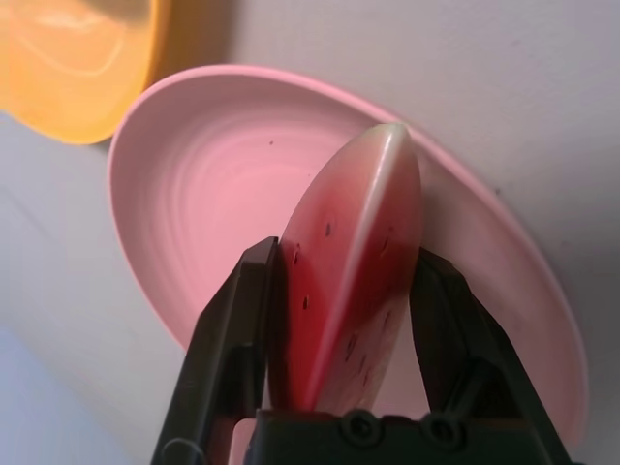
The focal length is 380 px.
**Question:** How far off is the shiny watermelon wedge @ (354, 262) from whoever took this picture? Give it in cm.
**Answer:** about 7.4 cm

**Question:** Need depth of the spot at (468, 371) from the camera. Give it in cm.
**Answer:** about 8.0 cm

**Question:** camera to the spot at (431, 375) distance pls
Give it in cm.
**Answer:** about 9.9 cm

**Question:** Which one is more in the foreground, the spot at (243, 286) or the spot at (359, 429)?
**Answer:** the spot at (359, 429)

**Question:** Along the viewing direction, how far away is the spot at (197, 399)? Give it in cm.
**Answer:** about 6.8 cm

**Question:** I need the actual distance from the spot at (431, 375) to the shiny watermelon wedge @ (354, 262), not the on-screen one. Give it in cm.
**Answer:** about 4.6 cm

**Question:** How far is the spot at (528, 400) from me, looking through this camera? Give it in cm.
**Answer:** about 7.0 cm

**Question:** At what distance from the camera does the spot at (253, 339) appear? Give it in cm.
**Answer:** about 7.9 cm

